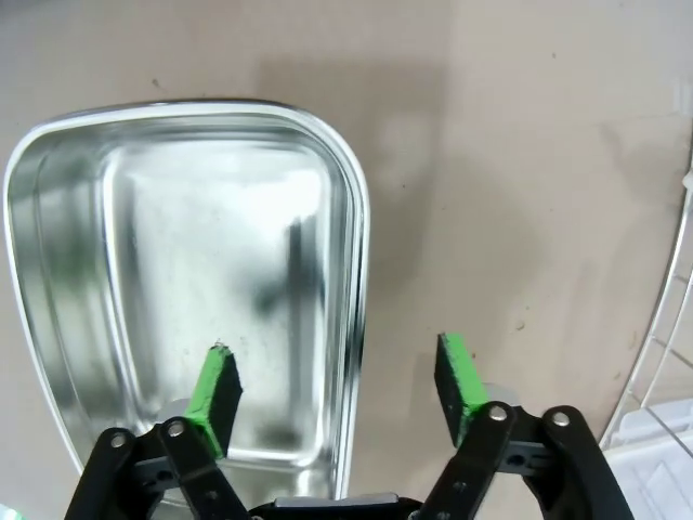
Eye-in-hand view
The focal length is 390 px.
Is pixel (276, 53) out past 10 cm from the camera?
(a) No
(b) Yes
b
Let me know whether pixel (564, 290) is farther from the camera than 27 cm.
(a) Yes
(b) No
b
Depth of pixel (423, 252) from the viewer?
(a) 7 cm
(b) 16 cm
(c) 33 cm
(d) 69 cm
b
distance camera pixel (469, 322)
(a) 35 cm
(b) 73 cm
(c) 16 cm
(d) 8 cm
c
So how much further back is pixel (125, 389) than pixel (606, 104), then?
4 cm.
Compute the depth of pixel (370, 126) in camera coordinates.
(a) 7 cm
(b) 14 cm
(c) 31 cm
(d) 68 cm
b
Find the distance between pixel (423, 252) and pixel (469, 322).
(a) 8 cm
(b) 4 cm
b
